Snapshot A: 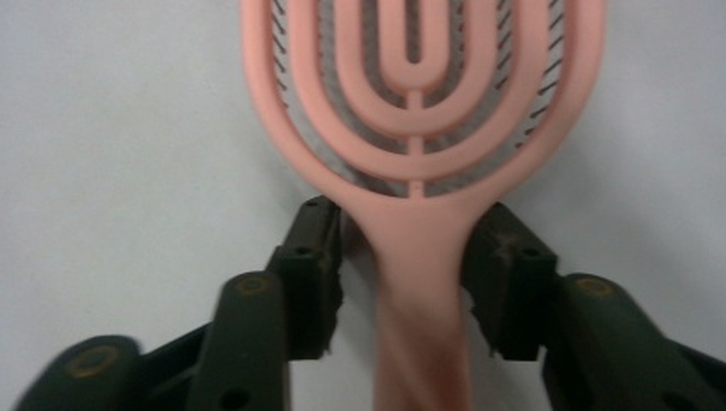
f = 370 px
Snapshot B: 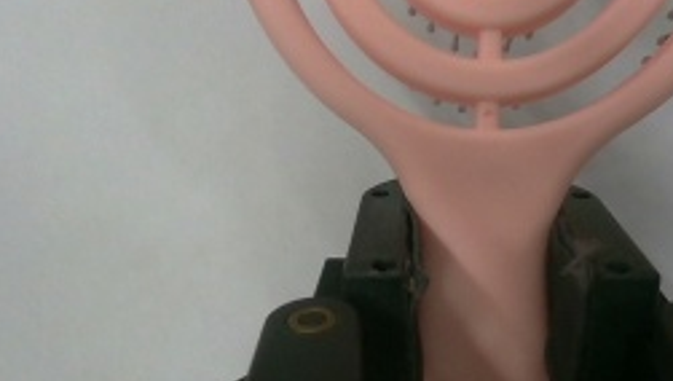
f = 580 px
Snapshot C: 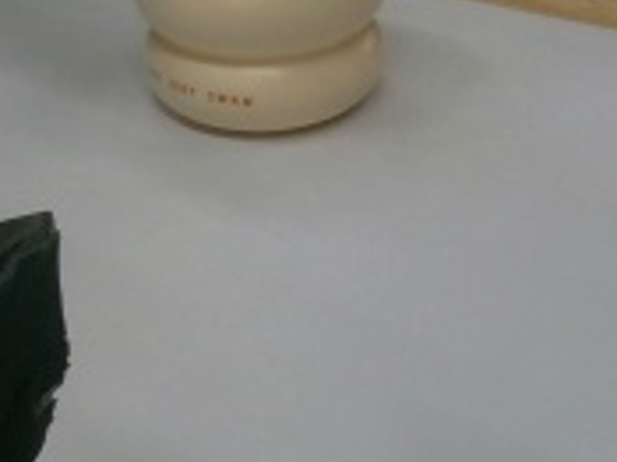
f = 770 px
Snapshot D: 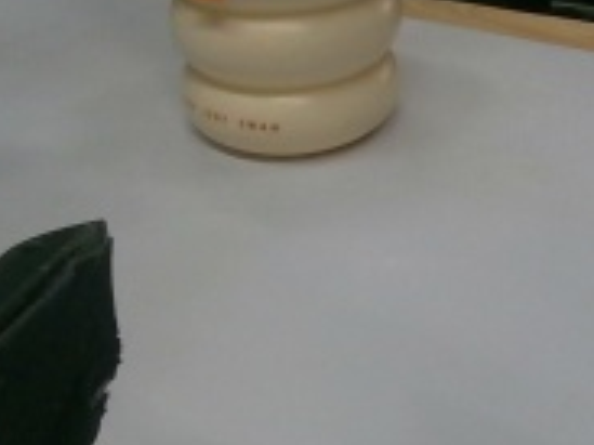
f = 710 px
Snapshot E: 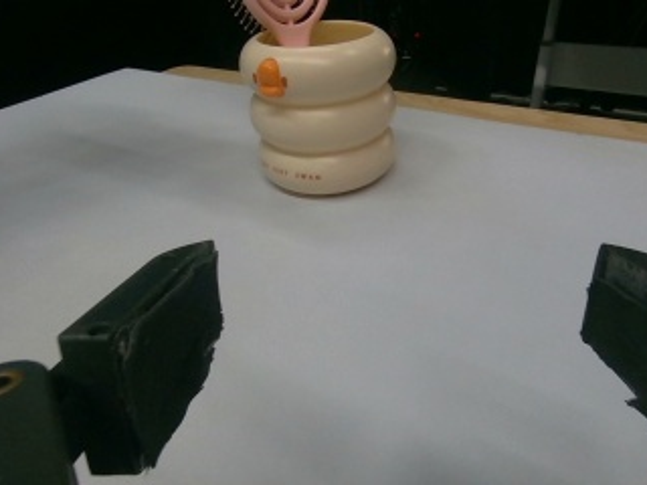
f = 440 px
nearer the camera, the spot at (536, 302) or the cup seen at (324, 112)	the spot at (536, 302)
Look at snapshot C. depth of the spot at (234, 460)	18.9 cm
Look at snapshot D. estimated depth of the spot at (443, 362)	21.1 cm
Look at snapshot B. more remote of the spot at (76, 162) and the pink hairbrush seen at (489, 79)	the spot at (76, 162)
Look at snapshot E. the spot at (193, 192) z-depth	33.3 cm
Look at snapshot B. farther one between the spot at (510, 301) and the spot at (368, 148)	the spot at (368, 148)
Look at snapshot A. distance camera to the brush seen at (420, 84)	7.7 cm
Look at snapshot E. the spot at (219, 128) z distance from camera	43.5 cm
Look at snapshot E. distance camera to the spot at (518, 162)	32.3 cm
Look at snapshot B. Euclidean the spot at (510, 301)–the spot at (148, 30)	13.8 cm
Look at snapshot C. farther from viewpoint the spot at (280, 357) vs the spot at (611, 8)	the spot at (611, 8)
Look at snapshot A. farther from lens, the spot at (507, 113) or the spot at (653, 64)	the spot at (653, 64)
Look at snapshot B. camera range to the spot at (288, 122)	16.4 cm
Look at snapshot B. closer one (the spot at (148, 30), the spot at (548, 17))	the spot at (548, 17)
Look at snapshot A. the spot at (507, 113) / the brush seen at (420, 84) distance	1.9 cm
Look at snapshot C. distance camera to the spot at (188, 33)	28.3 cm
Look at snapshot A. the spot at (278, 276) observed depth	7.1 cm
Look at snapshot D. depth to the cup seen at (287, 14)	27.4 cm
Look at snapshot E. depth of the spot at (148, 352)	6.8 cm
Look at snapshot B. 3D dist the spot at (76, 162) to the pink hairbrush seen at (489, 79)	12.9 cm
